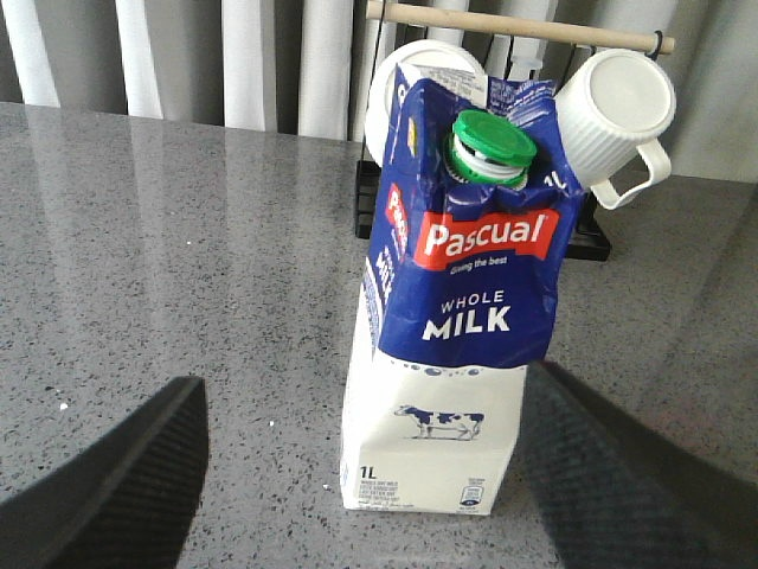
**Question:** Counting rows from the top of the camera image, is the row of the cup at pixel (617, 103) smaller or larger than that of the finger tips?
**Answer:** The row number is smaller for the cup at pixel (617, 103).

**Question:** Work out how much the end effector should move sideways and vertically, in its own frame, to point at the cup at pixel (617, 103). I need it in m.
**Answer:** In the gripper's frame, pointing the fingers straight at the cup at pixel (617, 103) calls for a shift of 0.18 m right and 0.03 m up.

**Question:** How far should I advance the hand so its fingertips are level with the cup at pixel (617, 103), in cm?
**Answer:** Approx. 33 cm.

